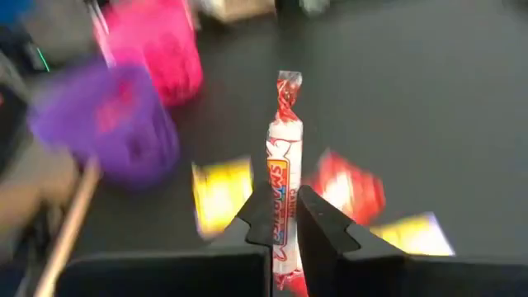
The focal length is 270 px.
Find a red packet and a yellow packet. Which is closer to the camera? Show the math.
Red packet: pixel (345, 185), depth ≈ 28.7 cm
Yellow packet: pixel (223, 181), depth ≈ 32.2 cm
Comparison: 28.7 < 32.2
Answer: red packet
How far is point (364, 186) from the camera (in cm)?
28.3
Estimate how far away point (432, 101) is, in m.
0.34
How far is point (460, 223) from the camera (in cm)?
24.6
